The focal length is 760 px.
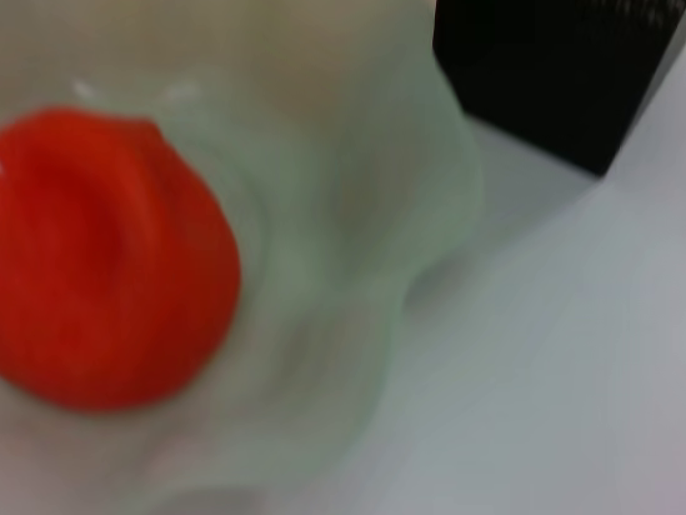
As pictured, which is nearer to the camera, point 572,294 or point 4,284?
point 4,284

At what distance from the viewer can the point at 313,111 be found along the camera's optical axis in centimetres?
28.0

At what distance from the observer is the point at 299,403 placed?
22.6cm

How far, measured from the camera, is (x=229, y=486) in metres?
0.228

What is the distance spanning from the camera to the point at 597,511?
0.733ft

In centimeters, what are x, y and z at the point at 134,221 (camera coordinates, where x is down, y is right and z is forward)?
(-1.0, -5.7, 20.9)

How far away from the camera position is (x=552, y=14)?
229mm

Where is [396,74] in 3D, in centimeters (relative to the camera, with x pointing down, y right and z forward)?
(-6.0, 1.7, 24.9)

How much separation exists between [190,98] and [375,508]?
169mm

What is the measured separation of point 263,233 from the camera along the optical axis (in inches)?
10.61

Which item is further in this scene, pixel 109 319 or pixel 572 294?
pixel 572 294

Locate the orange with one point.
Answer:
[86,258]

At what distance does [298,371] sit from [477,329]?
2.40 inches

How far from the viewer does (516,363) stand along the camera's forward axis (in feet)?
0.805

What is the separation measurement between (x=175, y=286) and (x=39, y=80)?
0.128 meters

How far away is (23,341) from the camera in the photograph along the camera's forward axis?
0.213 meters

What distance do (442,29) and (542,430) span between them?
0.445 feet
